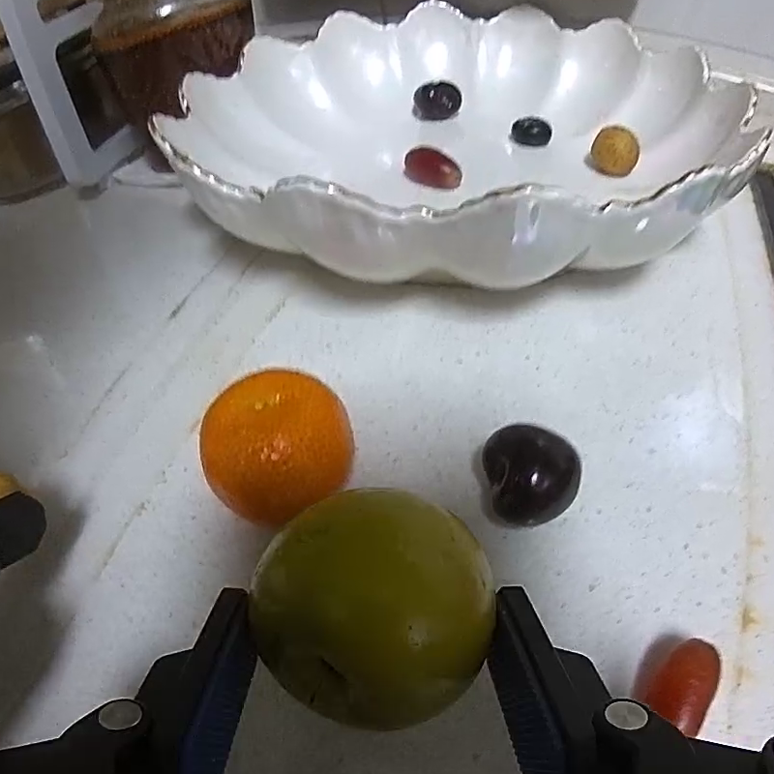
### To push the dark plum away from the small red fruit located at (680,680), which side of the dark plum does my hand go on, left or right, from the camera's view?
right

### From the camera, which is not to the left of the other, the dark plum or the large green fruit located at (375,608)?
the dark plum

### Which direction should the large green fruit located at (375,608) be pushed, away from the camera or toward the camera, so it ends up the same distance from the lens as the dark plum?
away from the camera

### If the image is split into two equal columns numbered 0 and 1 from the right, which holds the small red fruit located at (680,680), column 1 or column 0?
column 0

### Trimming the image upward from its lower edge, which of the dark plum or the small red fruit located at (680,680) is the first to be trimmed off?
the small red fruit

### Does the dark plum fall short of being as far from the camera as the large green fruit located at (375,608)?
no

